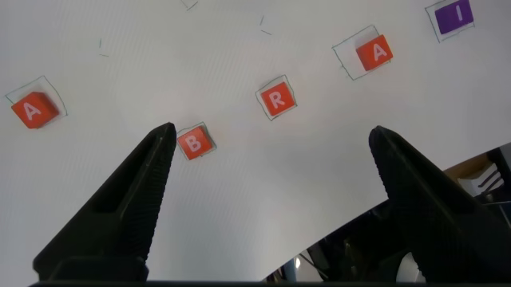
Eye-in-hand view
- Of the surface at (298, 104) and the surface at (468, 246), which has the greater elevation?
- The surface at (468, 246).
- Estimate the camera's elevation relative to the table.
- 12.1 in.
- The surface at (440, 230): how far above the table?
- 9.4 in.
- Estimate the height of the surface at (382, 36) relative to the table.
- 0.6 in.
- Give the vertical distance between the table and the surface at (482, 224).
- 9.6 in.
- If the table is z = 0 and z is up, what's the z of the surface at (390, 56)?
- 0.6 in.
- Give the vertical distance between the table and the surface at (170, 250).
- 0.0 in.
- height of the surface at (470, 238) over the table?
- 9.7 in.
